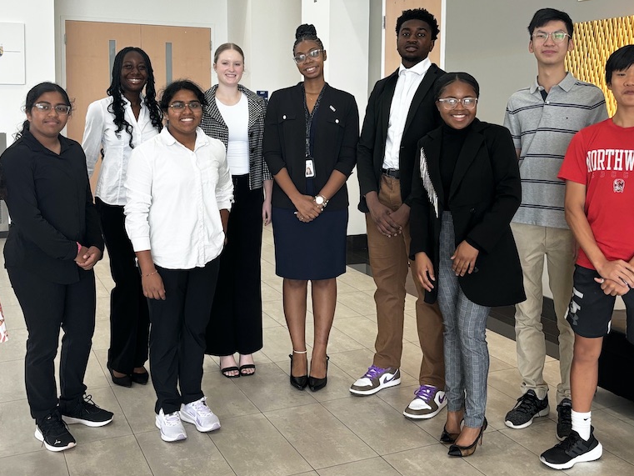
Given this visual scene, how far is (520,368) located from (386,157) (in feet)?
3.76

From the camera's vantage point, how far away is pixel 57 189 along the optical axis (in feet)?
9.34

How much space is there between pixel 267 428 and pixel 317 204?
41.1 inches

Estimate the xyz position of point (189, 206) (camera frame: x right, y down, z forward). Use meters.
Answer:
(-0.52, -0.13, 3.03)

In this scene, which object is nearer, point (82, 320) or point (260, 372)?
point (82, 320)

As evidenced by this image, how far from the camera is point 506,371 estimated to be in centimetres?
406

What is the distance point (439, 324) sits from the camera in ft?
10.9

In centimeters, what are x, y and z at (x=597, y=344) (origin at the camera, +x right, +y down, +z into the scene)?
(106, 40, 290)

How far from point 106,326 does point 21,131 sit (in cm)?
231

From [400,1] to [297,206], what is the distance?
4050mm

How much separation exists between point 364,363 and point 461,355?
1.22 meters

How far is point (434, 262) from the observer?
3.01m

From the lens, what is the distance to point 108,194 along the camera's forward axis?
3.49 m

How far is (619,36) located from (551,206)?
1.81 metres

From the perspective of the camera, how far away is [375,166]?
11.6ft

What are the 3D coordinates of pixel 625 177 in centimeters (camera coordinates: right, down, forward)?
(110, -21, 274)

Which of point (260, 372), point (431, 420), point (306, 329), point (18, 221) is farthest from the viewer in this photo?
point (306, 329)

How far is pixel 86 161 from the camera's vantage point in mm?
3087

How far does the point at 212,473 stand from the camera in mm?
2859

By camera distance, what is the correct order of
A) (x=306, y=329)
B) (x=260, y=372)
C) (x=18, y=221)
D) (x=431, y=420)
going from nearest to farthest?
(x=18, y=221) < (x=431, y=420) < (x=260, y=372) < (x=306, y=329)

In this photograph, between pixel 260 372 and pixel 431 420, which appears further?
pixel 260 372

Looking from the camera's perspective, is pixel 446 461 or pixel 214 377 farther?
pixel 214 377

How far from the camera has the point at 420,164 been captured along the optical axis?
9.93 feet
